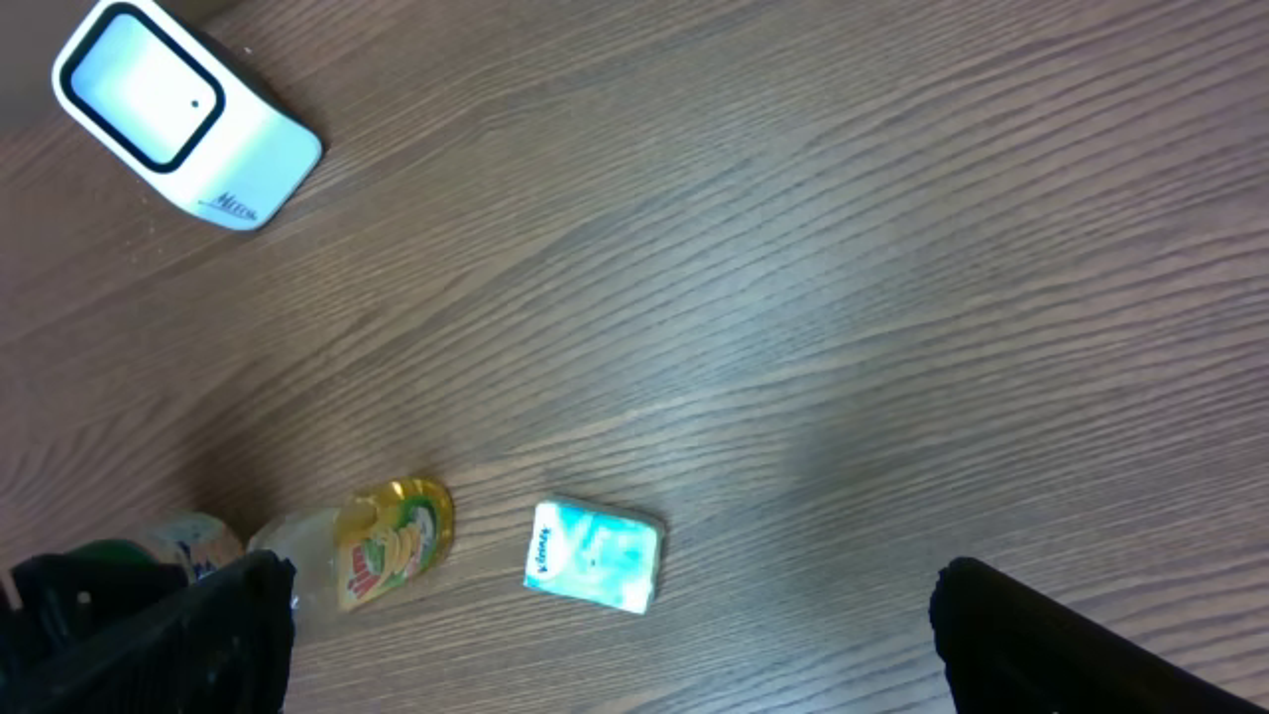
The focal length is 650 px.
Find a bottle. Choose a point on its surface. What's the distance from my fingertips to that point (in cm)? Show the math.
Where the fingertips would meet: pixel (627, 590), depth ≈ 9.5 cm
Bottle: pixel (359, 546), depth ≈ 32.6 cm
Forward = object depth − fingertip depth = 32.6 − 9.5 = 23.1 cm
Right of the fingertips ≈ -13.7 cm
Down from the fingertips ≈ 6.3 cm
Distance = √(forward² + right² + down²) = √(23.1² + (-13.7)² + 6.3²) = 27.6 cm
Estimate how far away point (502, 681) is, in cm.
40.6
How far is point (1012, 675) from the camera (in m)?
0.079
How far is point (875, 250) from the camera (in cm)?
36.2
